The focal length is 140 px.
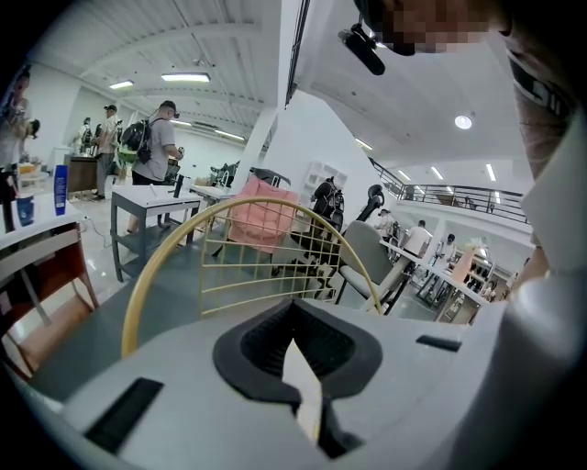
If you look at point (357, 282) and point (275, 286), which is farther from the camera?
point (275, 286)

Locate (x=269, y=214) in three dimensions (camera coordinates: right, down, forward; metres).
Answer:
(-0.261, -0.197, 1.577)

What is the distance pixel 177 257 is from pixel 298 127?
3725 millimetres

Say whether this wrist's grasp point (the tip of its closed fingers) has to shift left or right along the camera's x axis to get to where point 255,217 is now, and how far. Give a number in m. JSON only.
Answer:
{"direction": "left", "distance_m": 0.419}

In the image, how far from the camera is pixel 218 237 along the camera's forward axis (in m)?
1.70

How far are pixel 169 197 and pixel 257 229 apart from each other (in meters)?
0.76

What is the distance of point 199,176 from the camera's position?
4810mm

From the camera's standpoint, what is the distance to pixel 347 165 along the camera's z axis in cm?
339.1

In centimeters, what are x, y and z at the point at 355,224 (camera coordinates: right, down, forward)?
(38.5, -4.2, 78.8)

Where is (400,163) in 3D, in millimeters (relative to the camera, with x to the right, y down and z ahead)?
(5965, -3711, 5972)

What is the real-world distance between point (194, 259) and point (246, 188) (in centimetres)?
92.0

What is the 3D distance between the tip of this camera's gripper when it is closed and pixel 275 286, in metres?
1.22

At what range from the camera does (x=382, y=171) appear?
17.448 feet

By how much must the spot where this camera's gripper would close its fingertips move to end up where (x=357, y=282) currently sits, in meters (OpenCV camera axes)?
(0.427, 0.286, 0.724)

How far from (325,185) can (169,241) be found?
8.425ft

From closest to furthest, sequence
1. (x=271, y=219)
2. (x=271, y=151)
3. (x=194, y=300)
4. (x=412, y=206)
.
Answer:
1. (x=194, y=300)
2. (x=271, y=219)
3. (x=271, y=151)
4. (x=412, y=206)

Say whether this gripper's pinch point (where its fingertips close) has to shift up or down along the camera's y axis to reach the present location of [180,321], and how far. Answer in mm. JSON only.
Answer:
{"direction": "down", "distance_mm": 446}

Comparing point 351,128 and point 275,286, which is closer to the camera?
point 275,286

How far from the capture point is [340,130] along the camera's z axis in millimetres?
3171

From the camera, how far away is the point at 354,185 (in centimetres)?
353.8

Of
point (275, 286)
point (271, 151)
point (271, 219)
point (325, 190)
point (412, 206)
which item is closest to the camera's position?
point (275, 286)

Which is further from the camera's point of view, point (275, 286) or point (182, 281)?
point (275, 286)

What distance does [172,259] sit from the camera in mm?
952

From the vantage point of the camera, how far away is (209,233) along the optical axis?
1.69 meters

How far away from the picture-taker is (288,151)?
3140mm

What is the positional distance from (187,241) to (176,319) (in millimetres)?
959

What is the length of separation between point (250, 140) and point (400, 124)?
673.5 centimetres
